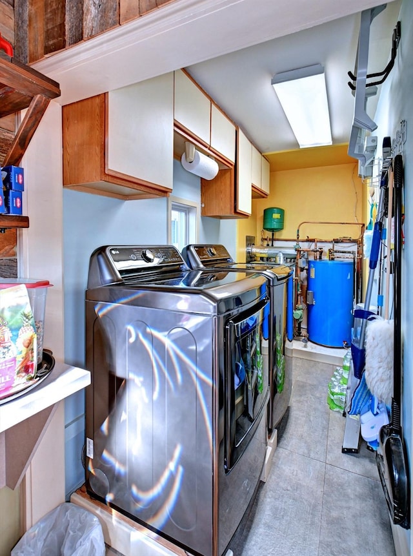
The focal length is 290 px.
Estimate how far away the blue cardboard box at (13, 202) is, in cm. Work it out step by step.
Edges: (13, 190), (13, 214)
Real size: about 8.4 cm
Apparent size = 214 - 190 = 24 px
Depth = focal length * real size / apparent size = 290 * 8.4 / 24 = 101.5 cm
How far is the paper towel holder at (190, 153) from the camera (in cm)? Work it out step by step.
Edges: (190, 142), (189, 163)
Real size: about 14.9 cm
Apparent size = sqrt((190 - 189)^2 + (163 - 142)^2) = 21 px
Depth = focal length * real size / apparent size = 290 * 14.9 / 21 = 205.8 cm
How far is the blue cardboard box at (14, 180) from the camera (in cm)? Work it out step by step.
Edges: (12, 165), (12, 190)
Real size: about 8.6 cm
Apparent size = 190 - 165 = 25 px
Depth = focal length * real size / apparent size = 290 * 8.6 / 25 = 99.8 cm
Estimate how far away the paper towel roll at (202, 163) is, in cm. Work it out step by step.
Edges: (182, 155), (217, 174)
Real size: about 30.7 cm
Apparent size = sqrt((217 - 182)^2 + (174 - 155)^2) = 40 px
Depth = focal length * real size / apparent size = 290 * 30.7 / 40 = 222.6 cm
